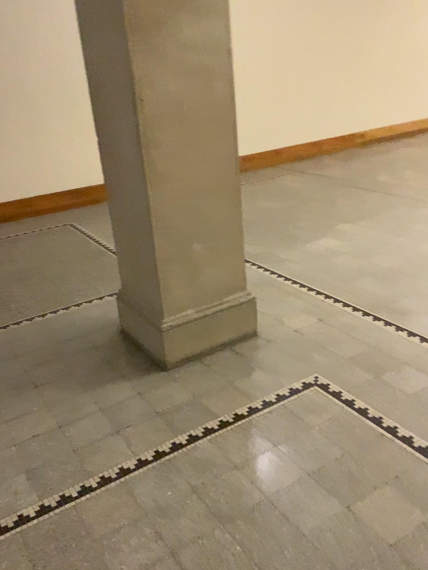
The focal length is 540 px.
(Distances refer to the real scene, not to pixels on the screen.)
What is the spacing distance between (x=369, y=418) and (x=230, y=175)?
135cm

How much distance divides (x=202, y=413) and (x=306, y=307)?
1.18 meters

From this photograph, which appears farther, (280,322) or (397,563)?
(280,322)

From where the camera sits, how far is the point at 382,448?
7.14 feet

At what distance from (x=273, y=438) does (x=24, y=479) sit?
3.36 feet

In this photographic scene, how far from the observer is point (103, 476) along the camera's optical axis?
7.03 feet

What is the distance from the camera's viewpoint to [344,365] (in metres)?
2.76

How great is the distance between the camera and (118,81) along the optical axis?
8.16 feet

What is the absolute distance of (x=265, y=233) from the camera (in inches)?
188

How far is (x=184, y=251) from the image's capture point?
8.98ft

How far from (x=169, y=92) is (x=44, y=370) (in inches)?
63.2

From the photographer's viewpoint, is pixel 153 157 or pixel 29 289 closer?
pixel 153 157

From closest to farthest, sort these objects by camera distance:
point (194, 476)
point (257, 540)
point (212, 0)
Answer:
point (257, 540) < point (194, 476) < point (212, 0)

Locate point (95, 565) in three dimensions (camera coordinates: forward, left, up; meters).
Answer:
(1.77, 0.39, -0.91)

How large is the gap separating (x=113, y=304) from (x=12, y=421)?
128 centimetres

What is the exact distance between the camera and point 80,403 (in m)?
2.63

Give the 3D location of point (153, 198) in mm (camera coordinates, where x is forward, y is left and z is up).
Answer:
(2560, 287, 415)

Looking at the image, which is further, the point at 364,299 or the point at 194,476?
the point at 364,299

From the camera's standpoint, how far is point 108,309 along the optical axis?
3.61m

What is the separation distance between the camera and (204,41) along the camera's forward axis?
7.99ft

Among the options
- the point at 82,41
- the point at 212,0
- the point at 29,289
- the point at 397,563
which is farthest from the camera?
the point at 29,289

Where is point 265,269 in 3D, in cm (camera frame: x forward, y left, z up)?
(398, -38, 12)

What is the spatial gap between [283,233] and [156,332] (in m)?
2.23
